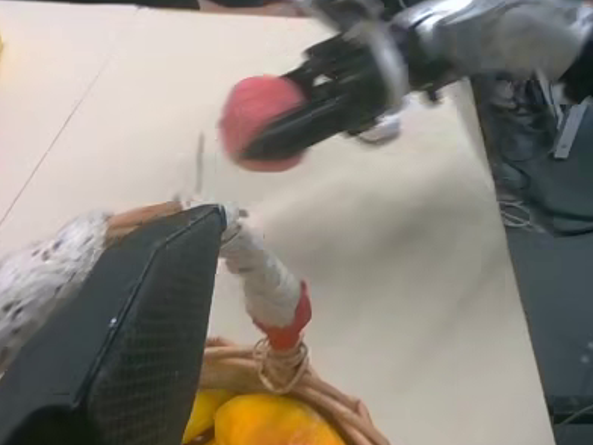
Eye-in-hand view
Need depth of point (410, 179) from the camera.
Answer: The estimated depth of point (410, 179) from the camera is 501 mm.
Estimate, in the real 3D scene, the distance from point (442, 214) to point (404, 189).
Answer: The direct distance between point (442, 214) and point (404, 189) works out to 39 mm.
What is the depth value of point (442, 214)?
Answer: Point (442, 214) appears at a camera distance of 472 mm.
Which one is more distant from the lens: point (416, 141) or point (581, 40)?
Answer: Checking point (416, 141) against point (581, 40), the farther from the camera turns out to be point (416, 141).
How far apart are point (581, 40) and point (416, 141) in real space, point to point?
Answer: Measured point to point, point (581, 40) and point (416, 141) are 197 mm apart.
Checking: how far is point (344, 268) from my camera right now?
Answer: Point (344, 268) sits 433 mm from the camera.
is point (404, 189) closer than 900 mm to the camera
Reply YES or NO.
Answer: YES
